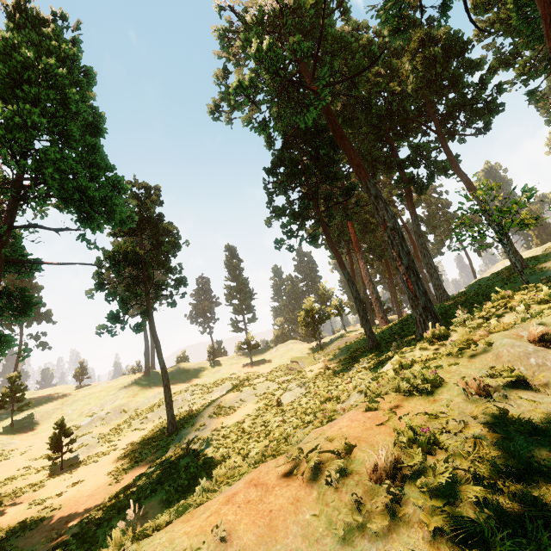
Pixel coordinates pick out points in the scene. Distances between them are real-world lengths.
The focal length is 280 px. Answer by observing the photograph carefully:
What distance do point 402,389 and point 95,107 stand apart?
23.6 m

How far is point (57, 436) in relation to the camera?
68.1 ft

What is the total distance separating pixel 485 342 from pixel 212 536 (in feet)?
14.6

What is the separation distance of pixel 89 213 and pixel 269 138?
19.0 m

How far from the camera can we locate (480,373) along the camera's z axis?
3.75 meters

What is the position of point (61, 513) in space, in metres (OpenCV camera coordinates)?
(-11.01, 12.25, 14.17)

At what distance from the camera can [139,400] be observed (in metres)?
34.0

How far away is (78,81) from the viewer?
1656 centimetres

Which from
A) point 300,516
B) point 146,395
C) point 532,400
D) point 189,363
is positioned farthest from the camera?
point 189,363

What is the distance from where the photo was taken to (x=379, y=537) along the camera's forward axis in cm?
209

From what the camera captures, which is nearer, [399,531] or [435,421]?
[399,531]

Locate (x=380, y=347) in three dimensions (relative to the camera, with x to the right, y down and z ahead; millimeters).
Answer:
(6873, 4685, 17953)

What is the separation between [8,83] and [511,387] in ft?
70.3

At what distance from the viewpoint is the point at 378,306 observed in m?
29.6

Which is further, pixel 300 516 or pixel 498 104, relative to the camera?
pixel 498 104

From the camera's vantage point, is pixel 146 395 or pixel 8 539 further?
pixel 146 395

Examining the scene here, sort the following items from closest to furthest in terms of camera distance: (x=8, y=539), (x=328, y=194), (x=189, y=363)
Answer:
(x=8, y=539)
(x=328, y=194)
(x=189, y=363)

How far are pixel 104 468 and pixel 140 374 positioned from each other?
32.7 metres

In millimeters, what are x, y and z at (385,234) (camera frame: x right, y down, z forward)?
(6879, -2563, 17266)

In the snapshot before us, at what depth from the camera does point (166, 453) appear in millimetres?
18219

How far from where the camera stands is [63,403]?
38500mm

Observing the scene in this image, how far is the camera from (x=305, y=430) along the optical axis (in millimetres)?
8727

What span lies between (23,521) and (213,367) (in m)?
32.9
